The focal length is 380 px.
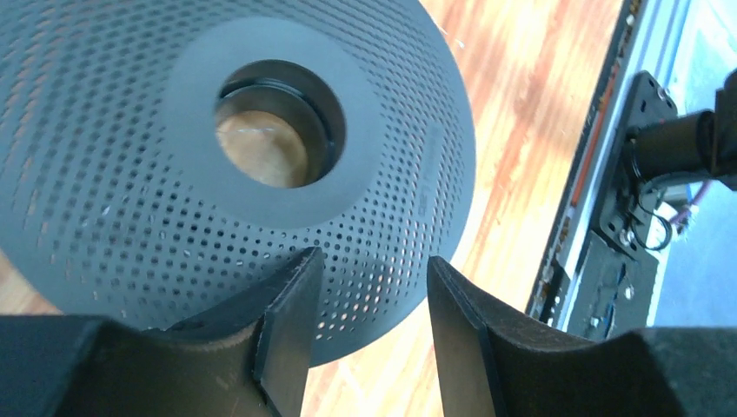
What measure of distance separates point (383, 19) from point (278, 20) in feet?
0.165

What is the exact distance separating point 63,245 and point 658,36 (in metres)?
0.576

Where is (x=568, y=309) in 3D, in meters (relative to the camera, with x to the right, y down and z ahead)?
(0.163, 0.082, 0.314)

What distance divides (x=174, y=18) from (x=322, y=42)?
0.186 feet

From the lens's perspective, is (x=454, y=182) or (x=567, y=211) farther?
(x=567, y=211)

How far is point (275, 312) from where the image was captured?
0.278 feet

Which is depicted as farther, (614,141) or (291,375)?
(614,141)

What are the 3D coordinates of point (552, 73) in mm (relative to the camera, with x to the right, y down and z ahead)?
(161, -126, 339)

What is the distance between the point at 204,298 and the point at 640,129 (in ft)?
1.365

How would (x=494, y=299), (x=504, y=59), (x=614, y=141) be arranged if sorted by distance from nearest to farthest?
(x=494, y=299), (x=504, y=59), (x=614, y=141)

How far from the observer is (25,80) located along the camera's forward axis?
11.4cm

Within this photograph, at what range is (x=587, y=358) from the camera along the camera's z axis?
0.138ft

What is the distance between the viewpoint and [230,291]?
13.4 cm

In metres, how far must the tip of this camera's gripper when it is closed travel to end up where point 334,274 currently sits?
0.018

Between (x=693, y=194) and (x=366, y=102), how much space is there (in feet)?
1.426

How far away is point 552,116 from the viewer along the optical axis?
332mm

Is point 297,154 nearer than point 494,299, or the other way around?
point 494,299

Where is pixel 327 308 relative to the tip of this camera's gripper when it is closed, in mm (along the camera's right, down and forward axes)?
(-19, 20, 1)

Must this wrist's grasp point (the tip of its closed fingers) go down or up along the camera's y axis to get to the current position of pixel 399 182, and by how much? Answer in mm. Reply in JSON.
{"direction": "up", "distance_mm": 32}

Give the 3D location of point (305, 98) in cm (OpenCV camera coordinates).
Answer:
(-3.2, -5.2, 17.2)

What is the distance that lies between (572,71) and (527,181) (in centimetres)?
13.1

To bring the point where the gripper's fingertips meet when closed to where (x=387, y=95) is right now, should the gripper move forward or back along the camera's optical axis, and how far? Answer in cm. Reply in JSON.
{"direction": "forward", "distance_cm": 2.3}

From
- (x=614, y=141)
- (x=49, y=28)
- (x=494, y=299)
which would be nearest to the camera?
(x=494, y=299)

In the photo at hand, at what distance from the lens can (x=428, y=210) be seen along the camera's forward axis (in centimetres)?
17.7

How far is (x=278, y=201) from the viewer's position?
5.77 inches

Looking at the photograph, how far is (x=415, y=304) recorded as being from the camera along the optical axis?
0.170 meters

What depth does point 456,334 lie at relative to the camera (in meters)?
0.091
